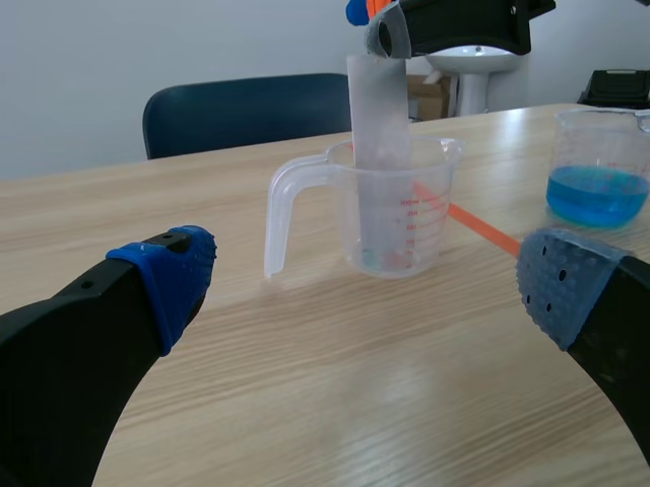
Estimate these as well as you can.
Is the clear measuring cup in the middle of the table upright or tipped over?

Upright

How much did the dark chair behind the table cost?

Can't tell from the photo

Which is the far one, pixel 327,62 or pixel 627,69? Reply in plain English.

Looks like pixel 627,69.

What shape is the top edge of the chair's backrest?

Gently curved with rounded corners

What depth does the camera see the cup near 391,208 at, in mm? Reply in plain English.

Somewhere near 248 millimetres.

